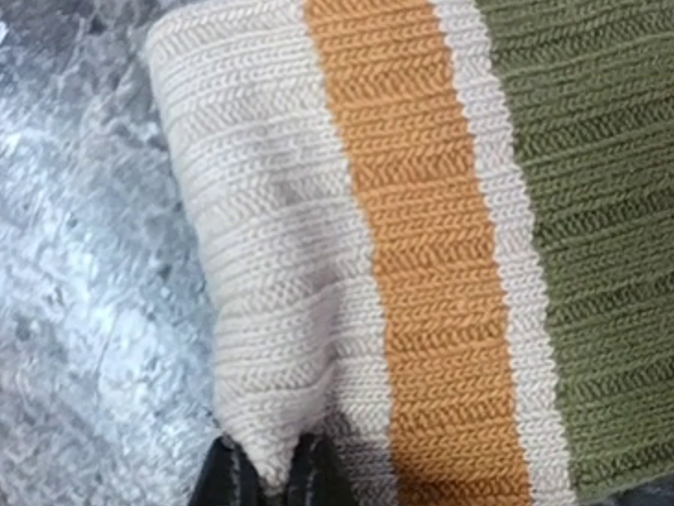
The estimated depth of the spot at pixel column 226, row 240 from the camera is 85 mm.
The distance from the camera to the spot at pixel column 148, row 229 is 96 mm.
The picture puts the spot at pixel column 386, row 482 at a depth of 87 mm.
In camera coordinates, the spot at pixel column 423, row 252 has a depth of 86 mm.
